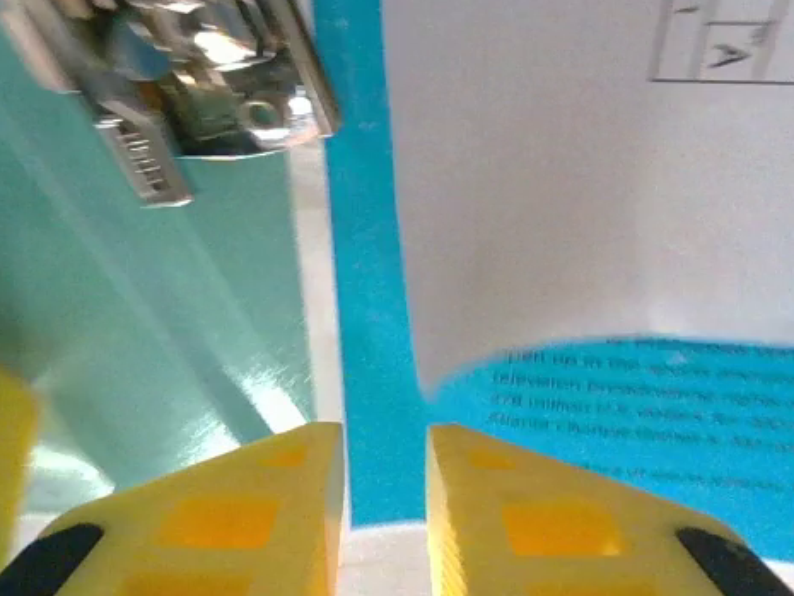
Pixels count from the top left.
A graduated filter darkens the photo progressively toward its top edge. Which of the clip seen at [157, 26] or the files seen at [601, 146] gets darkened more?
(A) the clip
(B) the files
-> (A)
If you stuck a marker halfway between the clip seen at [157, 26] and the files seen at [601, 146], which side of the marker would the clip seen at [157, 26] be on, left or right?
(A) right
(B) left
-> (B)
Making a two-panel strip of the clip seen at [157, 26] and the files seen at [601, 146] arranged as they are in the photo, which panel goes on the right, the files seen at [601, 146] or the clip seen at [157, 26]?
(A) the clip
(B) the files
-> (B)
